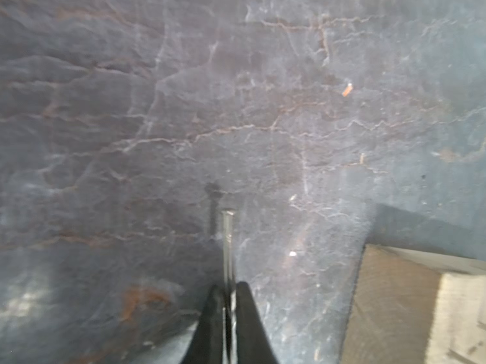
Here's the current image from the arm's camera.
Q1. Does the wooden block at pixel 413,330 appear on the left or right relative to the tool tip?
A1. Right

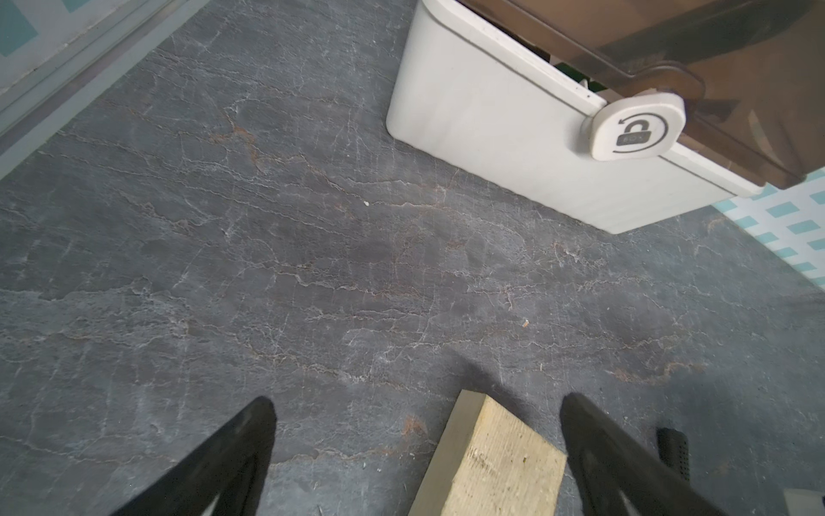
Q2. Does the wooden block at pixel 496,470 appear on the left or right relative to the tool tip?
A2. Right

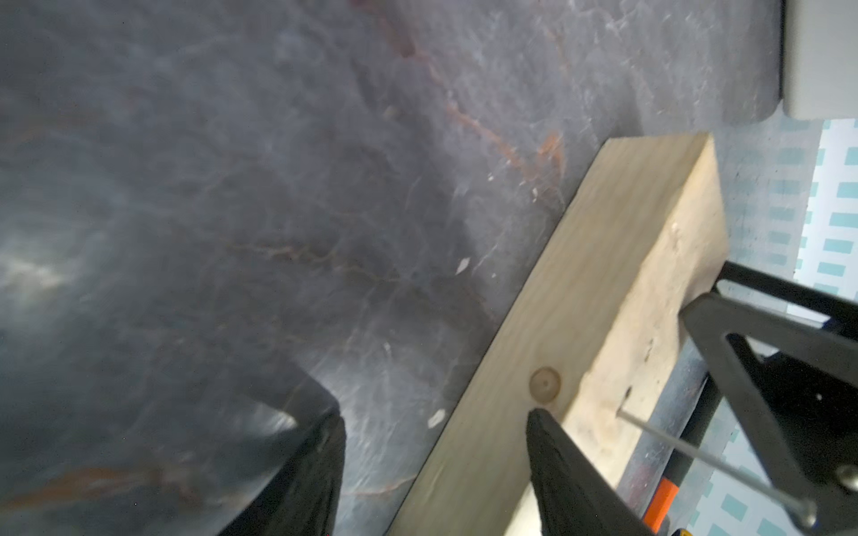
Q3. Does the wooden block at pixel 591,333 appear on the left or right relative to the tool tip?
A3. Right

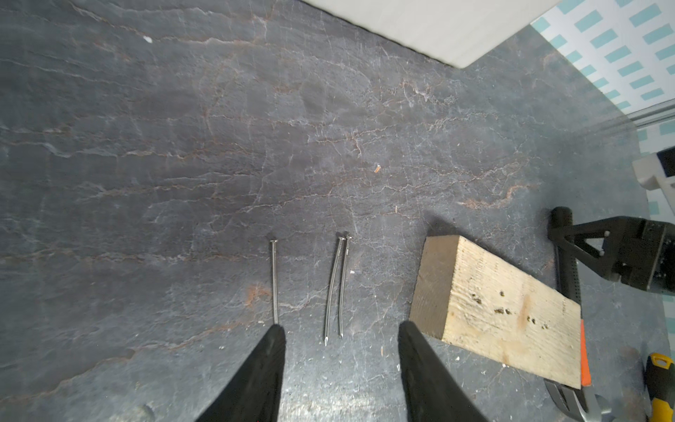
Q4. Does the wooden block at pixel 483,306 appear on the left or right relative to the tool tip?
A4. Right

